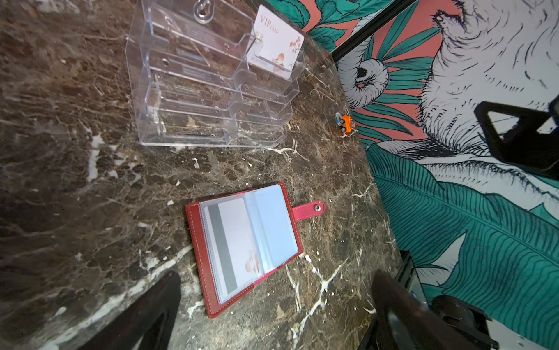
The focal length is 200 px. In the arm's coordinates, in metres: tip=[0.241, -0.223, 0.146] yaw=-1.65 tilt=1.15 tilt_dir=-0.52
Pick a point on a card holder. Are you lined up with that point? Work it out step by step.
Card holder: pixel (243, 226)
Spot straight below the gripper: (175, 283)
Offset right in the image: about 0.062 m
Offset up in the image: about 0.056 m
Image right, in the arm's axes = (cos(yaw), sin(yaw)) = (cos(-1.65), sin(-1.65)) = (-0.079, -0.997)
Image up, in the arm's axes = (-sin(yaw), cos(yaw)) = (0.997, -0.079)
Move = offset right * image right + offset up * image up = 0.062 * (-0.079, -0.997) + 0.056 * (0.997, -0.079) = (0.051, -0.066) m
Target = tip + move = (0.241, -0.223) + (0.051, -0.066) = (0.292, -0.289) m
Distance to move = sqrt(0.051^2 + (-0.066)^2) = 0.083 m
Lined up (within 0.02 m)? 0.083 >= 0.02, so no
